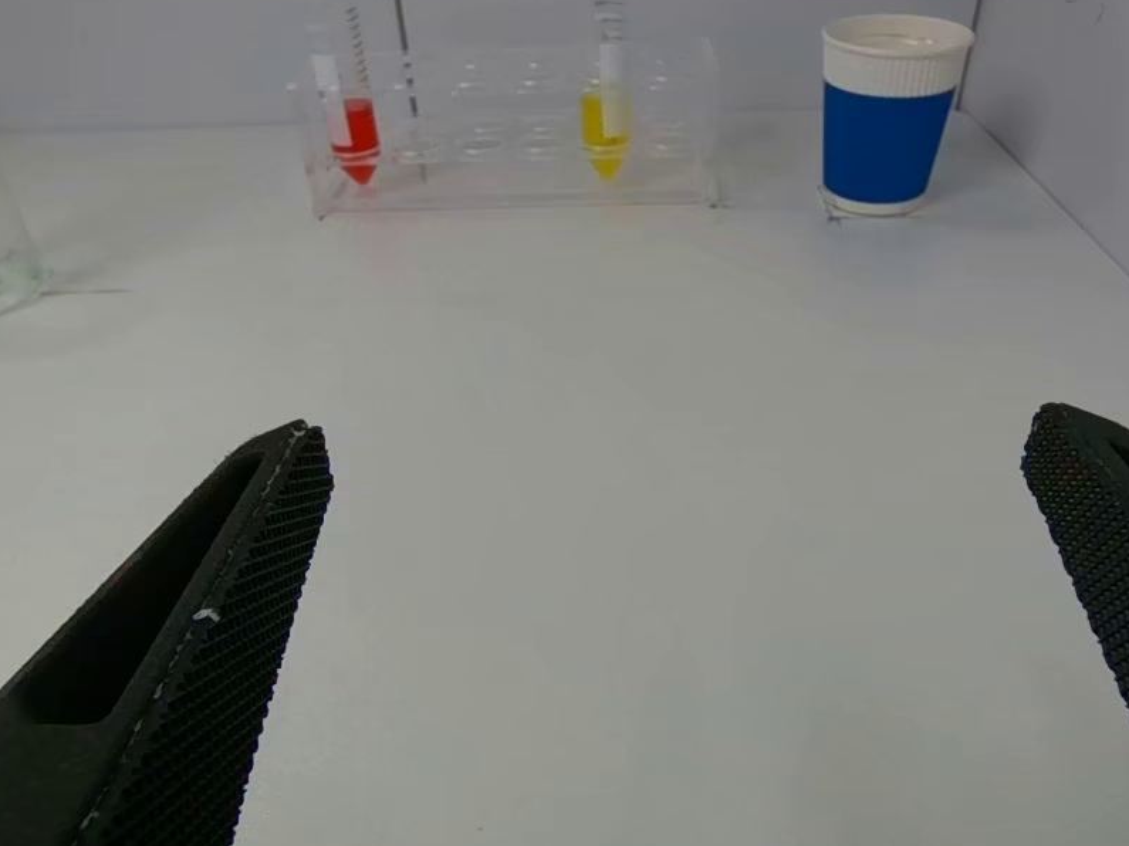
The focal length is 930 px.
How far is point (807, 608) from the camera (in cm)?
28.7
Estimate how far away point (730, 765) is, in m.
0.243
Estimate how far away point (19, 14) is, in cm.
63.4
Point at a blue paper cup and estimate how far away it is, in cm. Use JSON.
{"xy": [892, 51], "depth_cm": 45.7}
